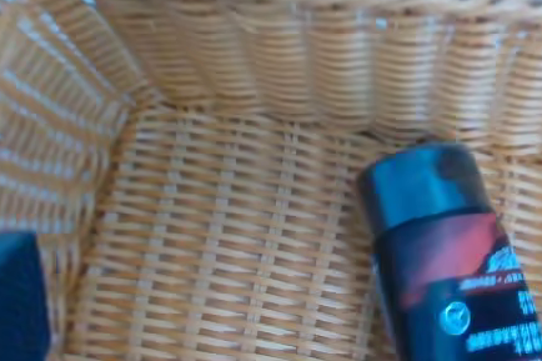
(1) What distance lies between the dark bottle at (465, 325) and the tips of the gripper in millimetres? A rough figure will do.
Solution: Around 134 mm to the dark bottle at (465, 325).
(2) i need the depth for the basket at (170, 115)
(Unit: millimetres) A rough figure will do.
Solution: I'd say 324 mm.
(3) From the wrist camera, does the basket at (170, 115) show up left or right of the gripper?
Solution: My answer: left.
